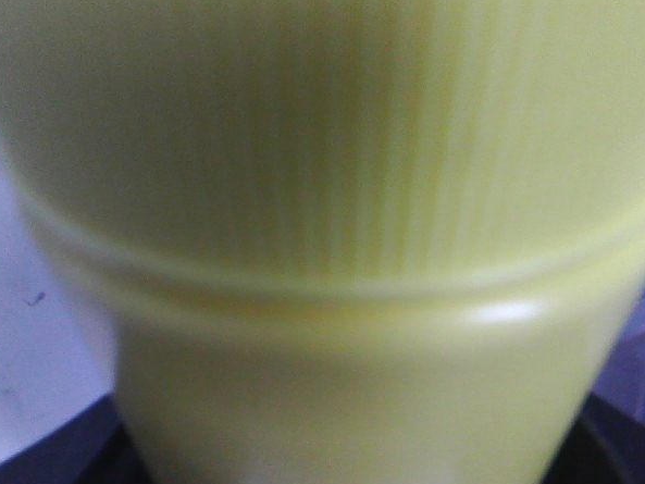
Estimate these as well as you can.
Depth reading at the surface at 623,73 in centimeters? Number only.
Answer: 6.4
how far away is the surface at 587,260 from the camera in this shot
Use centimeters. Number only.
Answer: 8.3
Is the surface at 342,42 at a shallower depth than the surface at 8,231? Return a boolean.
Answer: True
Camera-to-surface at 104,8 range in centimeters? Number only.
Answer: 4.8
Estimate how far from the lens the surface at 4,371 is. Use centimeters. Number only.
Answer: 22.3
